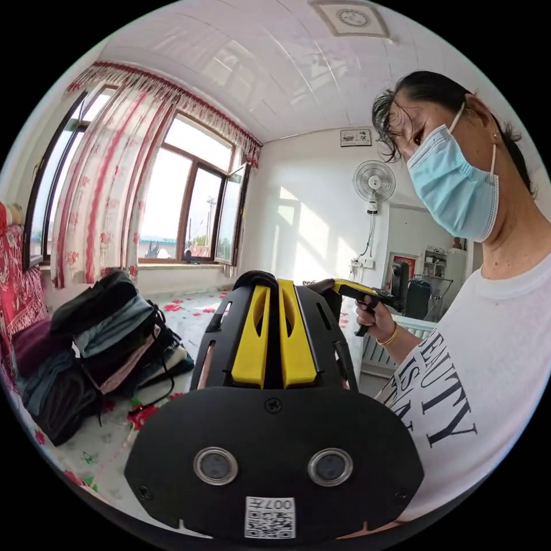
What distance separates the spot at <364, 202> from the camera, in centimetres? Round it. Approximately 202 cm.
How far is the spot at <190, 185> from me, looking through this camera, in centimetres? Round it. Roughly 223 cm.
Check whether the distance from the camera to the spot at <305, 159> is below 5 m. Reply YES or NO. YES
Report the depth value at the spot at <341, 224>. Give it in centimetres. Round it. That's 223 cm.
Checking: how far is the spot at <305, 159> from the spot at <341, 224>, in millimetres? Around 1343 mm, point to point.
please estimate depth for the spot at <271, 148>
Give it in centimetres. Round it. Its depth is about 267 cm.
